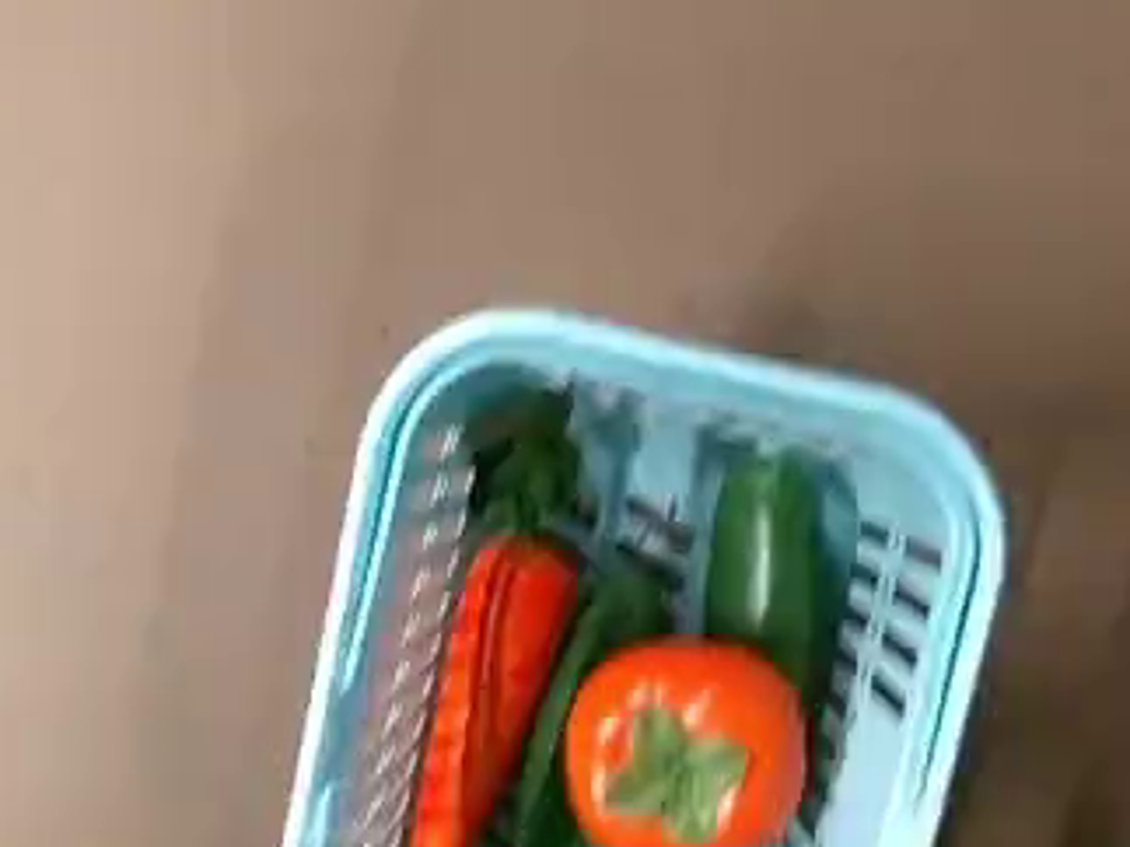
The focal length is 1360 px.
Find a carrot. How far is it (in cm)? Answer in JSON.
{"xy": [484, 680], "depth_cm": 52.7}
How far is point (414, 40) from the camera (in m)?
0.524
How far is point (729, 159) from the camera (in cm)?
53.9
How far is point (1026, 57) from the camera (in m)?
0.540
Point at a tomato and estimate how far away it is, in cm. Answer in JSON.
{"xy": [687, 754], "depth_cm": 48.5}
